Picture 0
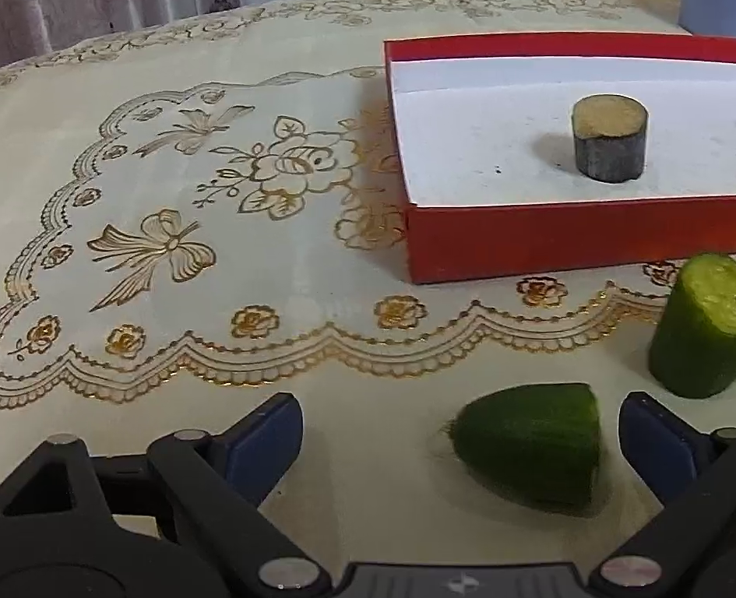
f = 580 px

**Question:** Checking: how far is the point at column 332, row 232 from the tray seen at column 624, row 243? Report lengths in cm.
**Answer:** Roughly 12 cm

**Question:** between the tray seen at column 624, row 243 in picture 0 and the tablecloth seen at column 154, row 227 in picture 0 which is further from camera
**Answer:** The tablecloth

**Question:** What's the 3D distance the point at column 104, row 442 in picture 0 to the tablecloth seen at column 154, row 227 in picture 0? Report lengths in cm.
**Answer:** Roughly 12 cm

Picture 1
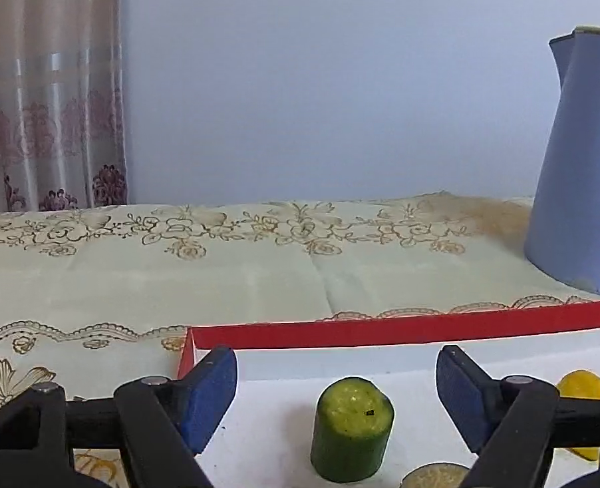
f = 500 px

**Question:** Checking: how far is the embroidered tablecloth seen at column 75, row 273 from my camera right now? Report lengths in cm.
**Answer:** Roughly 38 cm

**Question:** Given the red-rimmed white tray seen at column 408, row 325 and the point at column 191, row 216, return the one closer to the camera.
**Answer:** The red-rimmed white tray seen at column 408, row 325

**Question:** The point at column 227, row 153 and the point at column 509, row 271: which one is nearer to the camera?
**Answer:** The point at column 509, row 271

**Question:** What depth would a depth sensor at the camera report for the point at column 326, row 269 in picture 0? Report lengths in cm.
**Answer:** Roughly 23 cm

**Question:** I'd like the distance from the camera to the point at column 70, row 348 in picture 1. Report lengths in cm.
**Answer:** Roughly 29 cm

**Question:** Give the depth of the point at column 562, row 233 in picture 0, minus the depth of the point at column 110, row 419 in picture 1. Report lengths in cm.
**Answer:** 12 cm

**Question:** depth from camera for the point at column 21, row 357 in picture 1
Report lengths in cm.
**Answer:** Roughly 28 cm

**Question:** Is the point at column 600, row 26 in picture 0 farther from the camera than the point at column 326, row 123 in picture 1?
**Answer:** Nope

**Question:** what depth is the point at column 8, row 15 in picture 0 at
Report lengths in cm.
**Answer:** Roughly 75 cm

